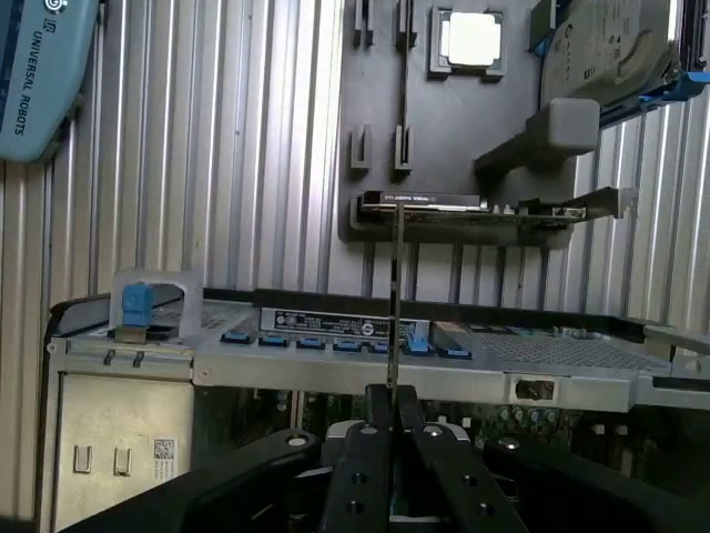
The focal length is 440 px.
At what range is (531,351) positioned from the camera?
280mm

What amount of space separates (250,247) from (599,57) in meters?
0.298

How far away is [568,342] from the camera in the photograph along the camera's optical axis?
32.1 cm

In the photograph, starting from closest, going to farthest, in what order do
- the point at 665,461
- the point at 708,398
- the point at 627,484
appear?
the point at 627,484, the point at 708,398, the point at 665,461

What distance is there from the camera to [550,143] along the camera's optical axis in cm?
24.3

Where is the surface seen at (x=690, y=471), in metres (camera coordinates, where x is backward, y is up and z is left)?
(-0.321, -0.148, -0.250)

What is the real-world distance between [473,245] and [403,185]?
8.3 centimetres

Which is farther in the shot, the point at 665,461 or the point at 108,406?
the point at 665,461

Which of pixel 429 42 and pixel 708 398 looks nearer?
pixel 708 398

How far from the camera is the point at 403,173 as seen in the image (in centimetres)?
37.4

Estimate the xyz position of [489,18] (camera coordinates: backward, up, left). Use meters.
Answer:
(-0.359, 0.210, -0.113)

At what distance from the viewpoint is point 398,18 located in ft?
1.209

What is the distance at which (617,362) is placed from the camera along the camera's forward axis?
26.5 centimetres

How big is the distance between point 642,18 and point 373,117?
194mm

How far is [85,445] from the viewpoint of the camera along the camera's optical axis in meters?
0.218

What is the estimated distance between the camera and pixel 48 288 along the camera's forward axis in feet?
1.222

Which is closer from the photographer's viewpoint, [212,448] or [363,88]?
[212,448]

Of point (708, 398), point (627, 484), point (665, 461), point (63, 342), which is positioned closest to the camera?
point (627, 484)

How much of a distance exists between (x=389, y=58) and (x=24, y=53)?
0.284m

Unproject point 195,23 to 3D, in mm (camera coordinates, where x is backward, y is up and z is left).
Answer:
(-370, 212, 136)

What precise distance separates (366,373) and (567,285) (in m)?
0.261

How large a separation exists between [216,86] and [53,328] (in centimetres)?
24.8

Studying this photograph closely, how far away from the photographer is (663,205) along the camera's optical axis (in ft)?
1.297
